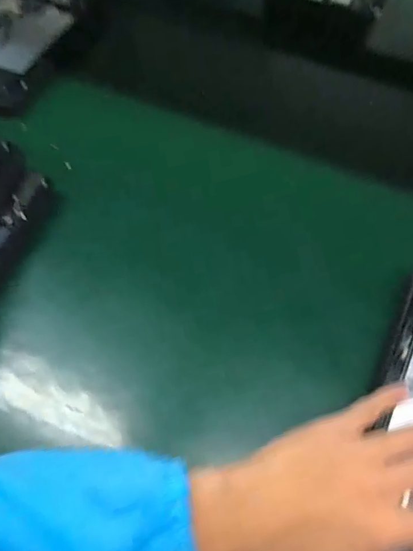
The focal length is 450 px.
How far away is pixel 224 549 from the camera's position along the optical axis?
26.9 centimetres

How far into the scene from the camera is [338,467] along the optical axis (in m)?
0.278

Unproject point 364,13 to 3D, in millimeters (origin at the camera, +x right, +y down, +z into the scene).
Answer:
(221, -366, 627)

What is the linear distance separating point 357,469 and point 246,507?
7.2 cm

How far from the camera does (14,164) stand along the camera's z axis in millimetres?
442

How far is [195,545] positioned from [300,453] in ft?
0.271

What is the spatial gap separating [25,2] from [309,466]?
0.666m

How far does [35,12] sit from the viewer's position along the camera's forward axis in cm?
60.8

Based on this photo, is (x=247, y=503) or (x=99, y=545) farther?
(x=247, y=503)

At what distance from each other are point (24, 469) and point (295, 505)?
161mm

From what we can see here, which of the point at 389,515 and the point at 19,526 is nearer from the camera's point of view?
the point at 19,526

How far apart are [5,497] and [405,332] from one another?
30.9cm

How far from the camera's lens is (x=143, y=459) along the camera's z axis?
278 mm

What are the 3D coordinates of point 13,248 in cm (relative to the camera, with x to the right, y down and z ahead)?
(-18.2, -2.6, 43.9)

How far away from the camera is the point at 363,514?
268 millimetres

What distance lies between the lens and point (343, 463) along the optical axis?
27.9cm

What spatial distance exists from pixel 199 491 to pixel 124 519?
0.158ft

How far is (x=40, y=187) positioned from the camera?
45.8 centimetres

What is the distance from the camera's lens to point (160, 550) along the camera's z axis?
0.833ft

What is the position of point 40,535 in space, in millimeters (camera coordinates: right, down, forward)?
(-87, 137, 243)
